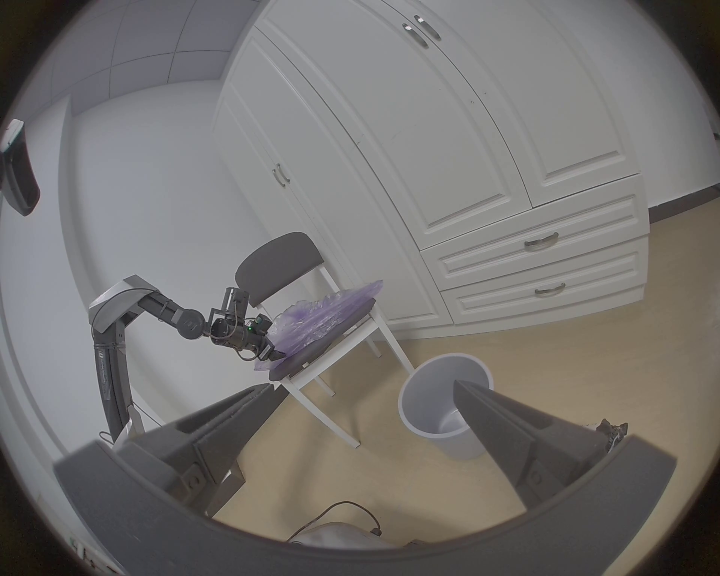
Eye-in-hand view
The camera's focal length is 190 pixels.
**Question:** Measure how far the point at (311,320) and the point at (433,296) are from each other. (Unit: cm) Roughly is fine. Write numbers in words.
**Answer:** Fifty centimetres.

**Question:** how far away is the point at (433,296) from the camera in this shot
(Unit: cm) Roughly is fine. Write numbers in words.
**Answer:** Seventy-seven centimetres.

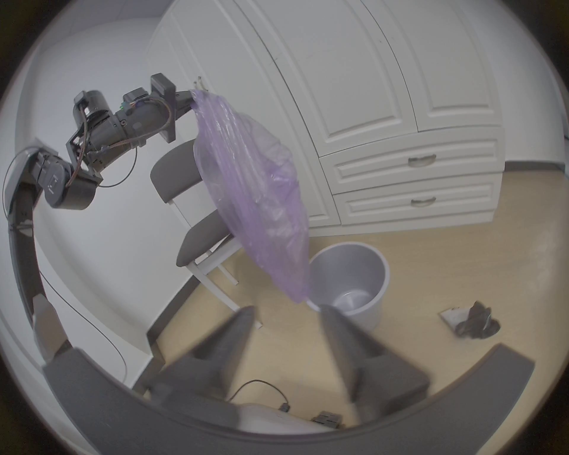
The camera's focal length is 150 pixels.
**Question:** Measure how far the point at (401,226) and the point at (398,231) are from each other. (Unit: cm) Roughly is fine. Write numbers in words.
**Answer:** Four centimetres.

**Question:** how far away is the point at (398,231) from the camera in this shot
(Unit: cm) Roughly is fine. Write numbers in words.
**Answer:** Sixty-five centimetres.

